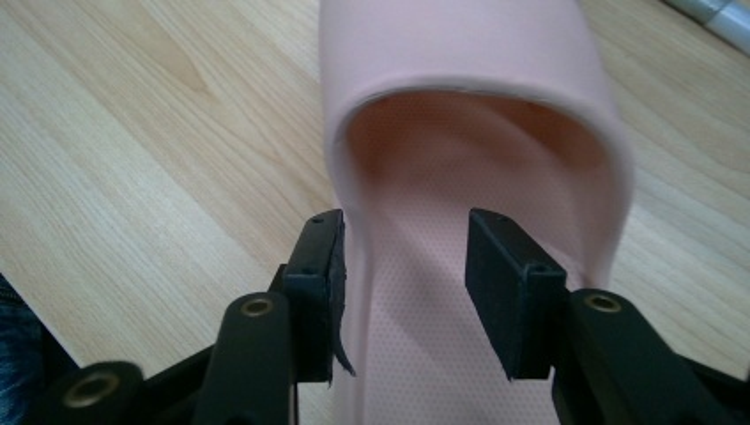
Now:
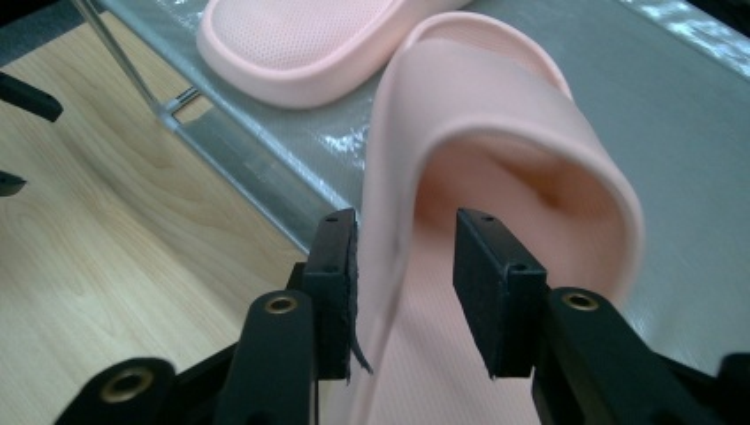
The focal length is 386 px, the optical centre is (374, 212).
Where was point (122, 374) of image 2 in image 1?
on the gripper
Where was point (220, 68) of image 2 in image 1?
out of view
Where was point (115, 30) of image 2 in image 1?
out of view
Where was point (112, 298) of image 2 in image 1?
out of view
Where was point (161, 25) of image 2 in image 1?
out of view
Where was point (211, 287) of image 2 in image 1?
out of view
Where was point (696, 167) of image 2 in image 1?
out of view
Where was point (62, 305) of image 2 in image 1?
out of view
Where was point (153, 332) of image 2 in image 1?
out of view
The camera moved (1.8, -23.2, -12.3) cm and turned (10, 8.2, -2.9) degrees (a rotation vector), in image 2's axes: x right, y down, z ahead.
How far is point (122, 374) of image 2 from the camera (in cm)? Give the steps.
Same point in image 1: it moves with the camera, so can't triangulate
Depth by eye ≈ 5.6 cm
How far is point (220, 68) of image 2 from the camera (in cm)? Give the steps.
Same point in image 1: out of view, so can't triangulate
Depth by eye ≈ 18.9 cm
